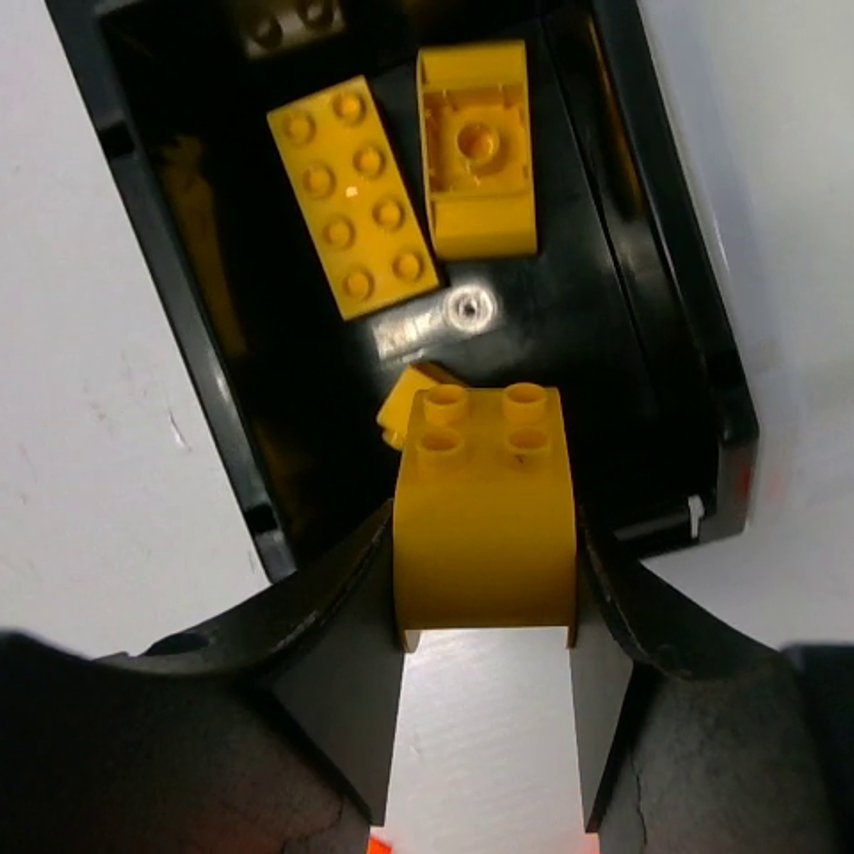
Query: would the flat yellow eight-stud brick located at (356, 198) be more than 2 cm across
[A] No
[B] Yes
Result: [B] Yes
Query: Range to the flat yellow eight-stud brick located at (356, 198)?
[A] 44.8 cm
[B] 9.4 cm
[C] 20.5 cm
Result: [C] 20.5 cm
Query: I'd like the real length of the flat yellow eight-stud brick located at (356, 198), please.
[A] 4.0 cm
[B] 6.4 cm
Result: [B] 6.4 cm
